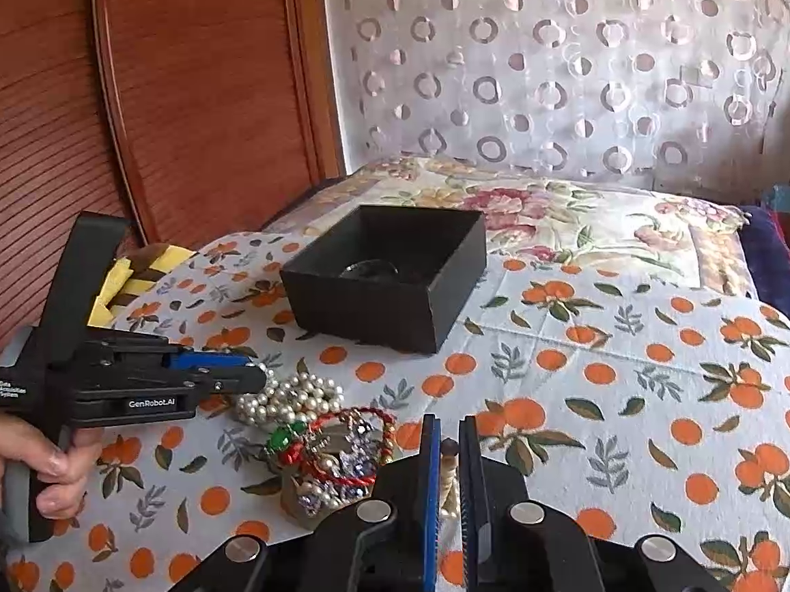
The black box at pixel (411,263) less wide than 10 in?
yes
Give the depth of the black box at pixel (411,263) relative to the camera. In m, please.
0.388 m
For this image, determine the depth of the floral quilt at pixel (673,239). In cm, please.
99.6 cm
